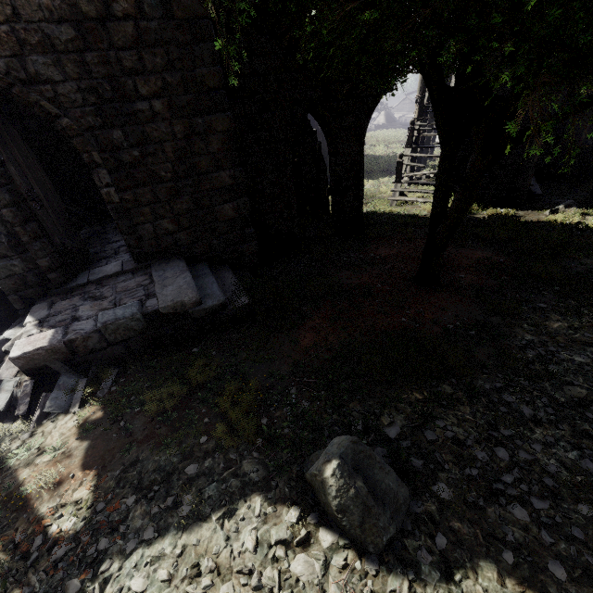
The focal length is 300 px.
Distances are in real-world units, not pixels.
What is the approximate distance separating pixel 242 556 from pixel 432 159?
25831mm

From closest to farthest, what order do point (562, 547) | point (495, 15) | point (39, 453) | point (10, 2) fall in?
point (495, 15), point (562, 547), point (39, 453), point (10, 2)

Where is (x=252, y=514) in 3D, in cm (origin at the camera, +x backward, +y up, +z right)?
(-347, -255, -51)

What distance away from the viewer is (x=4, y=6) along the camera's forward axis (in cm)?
491

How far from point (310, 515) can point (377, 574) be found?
2.69 feet

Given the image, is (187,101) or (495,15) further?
(187,101)

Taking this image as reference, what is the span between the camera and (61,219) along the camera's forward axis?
7.54 meters

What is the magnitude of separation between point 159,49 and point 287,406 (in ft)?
24.1

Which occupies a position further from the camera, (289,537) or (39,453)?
(39,453)

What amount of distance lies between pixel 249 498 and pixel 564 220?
12359 millimetres

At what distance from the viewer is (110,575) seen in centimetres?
313

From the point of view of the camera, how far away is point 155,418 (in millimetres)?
4891

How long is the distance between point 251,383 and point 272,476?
1.59m

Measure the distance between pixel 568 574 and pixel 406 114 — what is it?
6270 centimetres

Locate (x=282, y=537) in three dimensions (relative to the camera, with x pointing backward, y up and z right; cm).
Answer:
(-317, -258, -15)

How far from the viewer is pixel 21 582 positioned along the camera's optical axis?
3182 millimetres

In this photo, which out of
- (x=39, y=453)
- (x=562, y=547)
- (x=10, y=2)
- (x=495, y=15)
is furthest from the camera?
(x=10, y=2)

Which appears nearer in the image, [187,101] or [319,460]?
[319,460]

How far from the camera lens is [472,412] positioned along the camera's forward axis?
4.29 m

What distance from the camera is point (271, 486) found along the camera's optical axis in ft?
12.1

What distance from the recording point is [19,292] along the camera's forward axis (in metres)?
6.88

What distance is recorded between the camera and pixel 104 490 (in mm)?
3941

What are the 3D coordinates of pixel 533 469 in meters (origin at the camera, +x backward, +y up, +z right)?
(-3.56, -2.07, 2.84)
